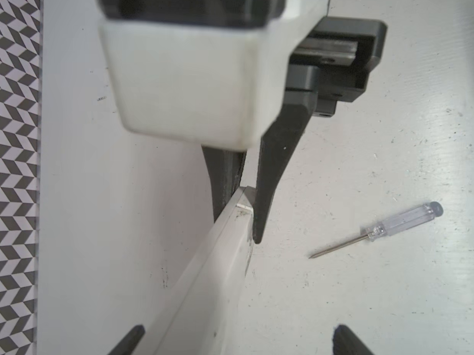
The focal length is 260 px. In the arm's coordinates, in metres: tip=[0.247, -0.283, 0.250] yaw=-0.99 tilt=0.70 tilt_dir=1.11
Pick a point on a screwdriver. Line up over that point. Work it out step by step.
Screwdriver: pixel (398, 223)
Going straight down, the gripper lands at: (311, 260)
Offset right in the image ≈ 0.092 m
Offset up in the image ≈ 0.041 m
Image right, in the arm's axes = (cos(yaw), sin(yaw)) = (cos(-0.99), sin(-0.99)) = (0.549, -0.836)
Image up, in the arm's axes = (-sin(yaw), cos(yaw)) = (0.836, 0.549)
Move = offset right · image right + offset up · image up = 0.092 · (0.549, -0.836) + 0.041 · (0.836, 0.549) = (0.085, -0.054) m
Target = tip + move = (0.247, -0.283) + (0.085, -0.054) = (0.332, -0.337) m
Length of the move = √(0.085² + (-0.054)²) = 0.101 m
Lined up already (within 0.02 m)? 0.101 ≥ 0.02, so no
